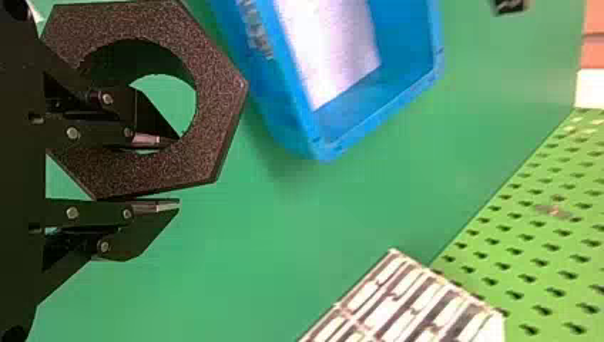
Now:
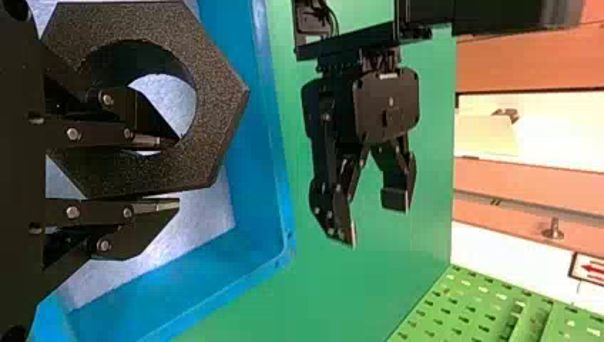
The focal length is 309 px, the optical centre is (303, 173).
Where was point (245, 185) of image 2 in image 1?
[391, 18]
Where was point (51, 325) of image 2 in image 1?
[306, 111]
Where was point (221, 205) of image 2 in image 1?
[367, 46]
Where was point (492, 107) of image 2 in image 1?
out of view
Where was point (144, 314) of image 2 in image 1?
[342, 121]
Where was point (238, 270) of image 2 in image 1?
[401, 86]
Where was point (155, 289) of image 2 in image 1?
[340, 110]
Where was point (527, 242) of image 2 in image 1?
out of view
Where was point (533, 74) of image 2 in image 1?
out of view
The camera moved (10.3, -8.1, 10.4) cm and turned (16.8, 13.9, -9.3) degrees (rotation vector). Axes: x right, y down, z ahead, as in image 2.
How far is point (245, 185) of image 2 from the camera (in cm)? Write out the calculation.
In image 1: (391, 18)
Lens distortion: small
Corrected for the turn = (391, 18) rotated by (-16.8, -13.9, 9.3) degrees = (323, 131)
Disparity in x = 323 - 245 = 78 px
Pixels from centre = 323 - 303 = 20 px
Depth = (focal length * move right - pixels from centre * move ahead) / disparity = (309 * 10.3 - 20 * 10.4) / 78 = (3182.7 - 208) / 78 = 2974.7 / 78 = 38.1 cm
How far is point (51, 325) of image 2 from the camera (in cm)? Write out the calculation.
In image 1: (306, 111)
Lens distortion: small
Corrected for the turn = (306, 111) rotated by (-16.8, -13.9, 9.3) degrees = (233, 197)
Disparity in x = 233 - 51 = 182 px
Pixels from centre = 233 - 303 = -70 px
Depth = (focal length * move right - pixels from centre * move ahead) / disparity = (309 * 10.3 - (-70) * 10.4) / 182 = (3182.7 - (-728)) / 182 = 3910.7 / 182 = 21.5 cm
